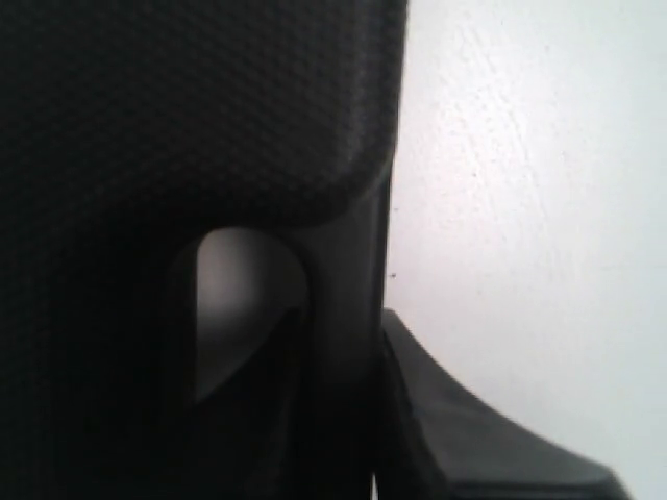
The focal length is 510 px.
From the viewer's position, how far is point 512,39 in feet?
0.400

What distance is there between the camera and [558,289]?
132mm

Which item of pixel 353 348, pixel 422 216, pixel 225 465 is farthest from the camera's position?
pixel 422 216

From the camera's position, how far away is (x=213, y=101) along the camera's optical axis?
6.9 centimetres

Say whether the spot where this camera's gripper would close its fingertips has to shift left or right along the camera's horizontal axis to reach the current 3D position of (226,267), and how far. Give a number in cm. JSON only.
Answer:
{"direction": "left", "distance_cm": 2.8}

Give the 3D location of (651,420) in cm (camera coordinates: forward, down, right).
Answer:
(14.0, 5.2, 8.6)

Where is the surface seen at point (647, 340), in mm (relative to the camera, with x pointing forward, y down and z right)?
(136, 29, 83)

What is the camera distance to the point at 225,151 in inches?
2.76

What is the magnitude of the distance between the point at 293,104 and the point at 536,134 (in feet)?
0.259

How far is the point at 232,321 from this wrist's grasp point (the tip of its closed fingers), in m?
0.030

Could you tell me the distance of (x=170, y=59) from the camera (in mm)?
68

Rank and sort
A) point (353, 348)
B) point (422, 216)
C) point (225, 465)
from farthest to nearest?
point (422, 216) > point (353, 348) > point (225, 465)

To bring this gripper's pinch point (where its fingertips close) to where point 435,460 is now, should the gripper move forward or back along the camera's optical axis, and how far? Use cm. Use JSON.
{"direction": "back", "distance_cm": 6.2}

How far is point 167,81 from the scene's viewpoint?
0.224 ft

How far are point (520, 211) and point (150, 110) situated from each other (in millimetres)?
94

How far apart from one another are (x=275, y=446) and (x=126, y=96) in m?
0.049

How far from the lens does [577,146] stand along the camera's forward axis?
4.99 inches

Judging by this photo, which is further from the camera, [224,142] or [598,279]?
[598,279]

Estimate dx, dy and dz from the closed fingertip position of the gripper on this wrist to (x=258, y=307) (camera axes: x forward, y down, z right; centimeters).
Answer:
(1.0, -1.4, -2.0)

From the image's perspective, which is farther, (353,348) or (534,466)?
(353,348)

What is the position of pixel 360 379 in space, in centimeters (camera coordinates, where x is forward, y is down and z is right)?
(8.8, 2.6, 0.5)

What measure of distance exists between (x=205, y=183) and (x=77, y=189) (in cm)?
1.7

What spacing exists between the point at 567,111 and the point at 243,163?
9.1cm

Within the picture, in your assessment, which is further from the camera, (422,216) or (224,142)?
(422,216)

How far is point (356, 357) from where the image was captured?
8.8 centimetres

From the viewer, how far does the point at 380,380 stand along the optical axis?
0.275ft
